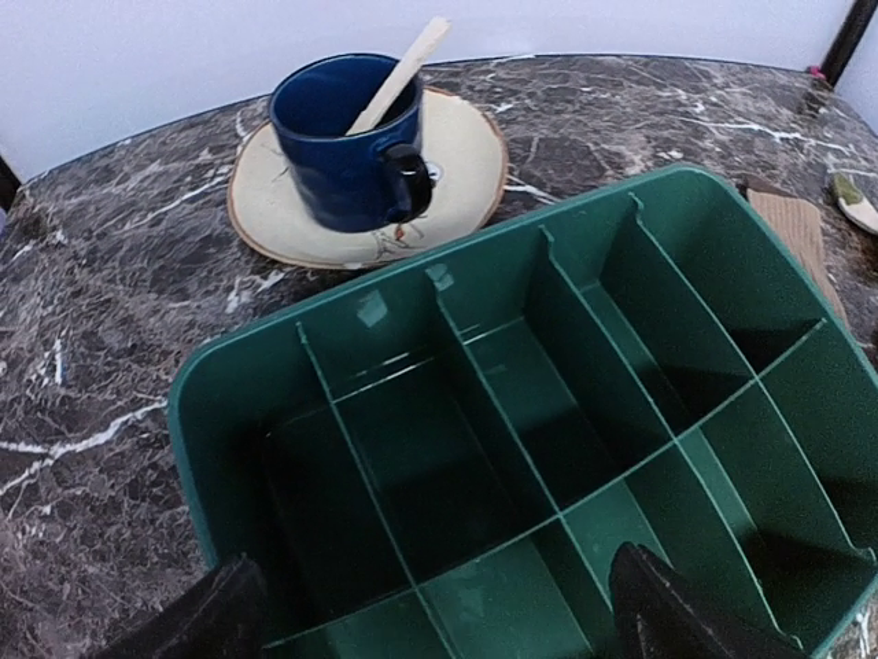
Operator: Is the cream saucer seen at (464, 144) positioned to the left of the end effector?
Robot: No.
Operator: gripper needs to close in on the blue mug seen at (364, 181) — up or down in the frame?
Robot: Up.
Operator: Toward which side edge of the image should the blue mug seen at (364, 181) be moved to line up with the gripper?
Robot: Right.
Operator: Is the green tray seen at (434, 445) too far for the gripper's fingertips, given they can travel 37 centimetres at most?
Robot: No.
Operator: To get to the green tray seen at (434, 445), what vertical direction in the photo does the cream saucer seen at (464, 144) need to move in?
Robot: Down.
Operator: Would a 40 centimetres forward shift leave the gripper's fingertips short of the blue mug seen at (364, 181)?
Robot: No.
